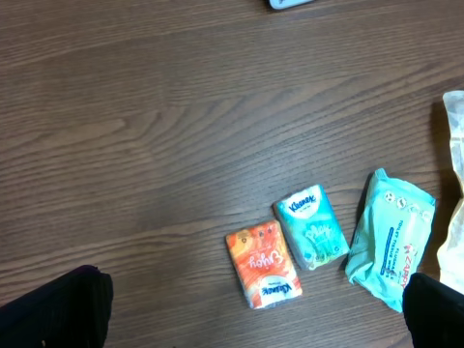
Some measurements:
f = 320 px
> Which way, and how far, should the hand shift sideways to be centered on the teal wipes pack at [392, 231]? Report lengths in inches.
5.4 inches right.
> fingertips—the orange tissue pack at [257, 245] distance? Report lengths in inches.
7.9 inches.
> Is the teal tissue pack at [304, 212] found on the right side of the jaws from the camera's view?
Yes.
> Would the teal tissue pack at [304, 212] remain out ahead of the end effector after it moves 10 inches forward?
No.
